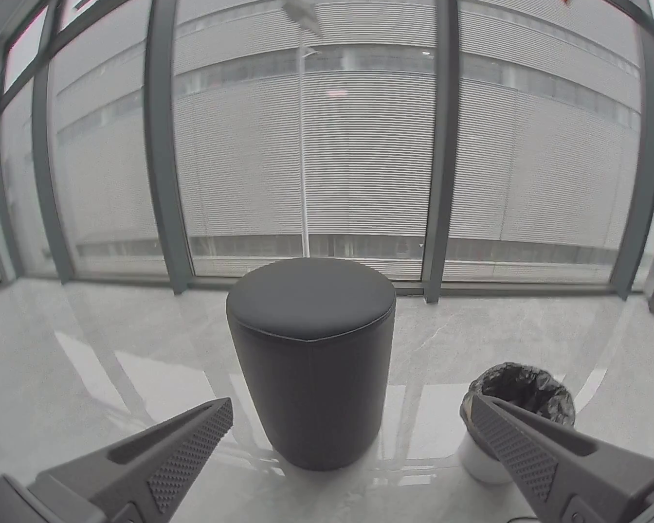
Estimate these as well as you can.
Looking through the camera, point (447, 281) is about 127.5 cm away.
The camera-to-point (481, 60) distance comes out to 86.1 cm.
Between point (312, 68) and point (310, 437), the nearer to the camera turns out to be point (310, 437).
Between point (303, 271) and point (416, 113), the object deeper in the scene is point (416, 113).
